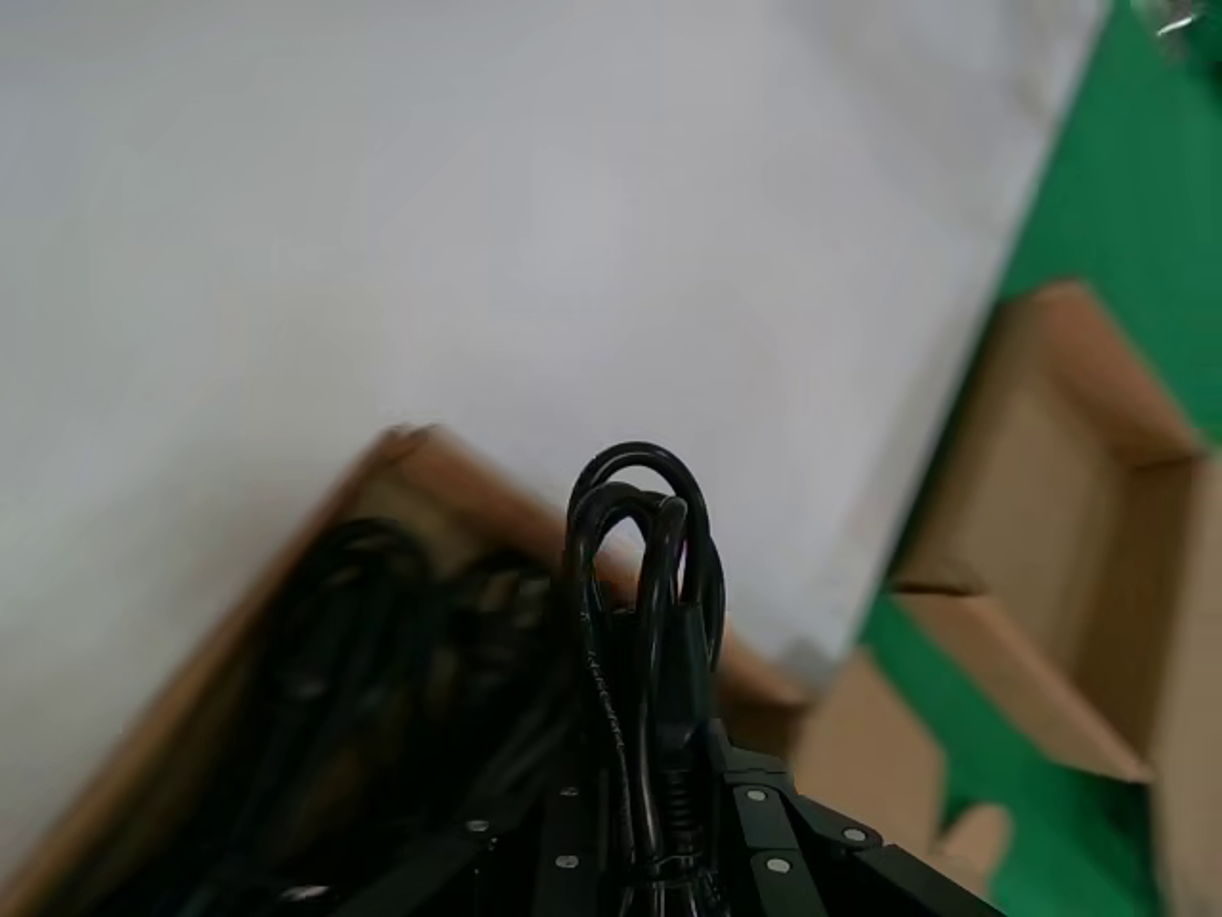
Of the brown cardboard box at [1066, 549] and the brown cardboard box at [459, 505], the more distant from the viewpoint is the brown cardboard box at [1066, 549].
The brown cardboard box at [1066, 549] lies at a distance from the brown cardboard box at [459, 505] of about four hundred twenty-nine millimetres.
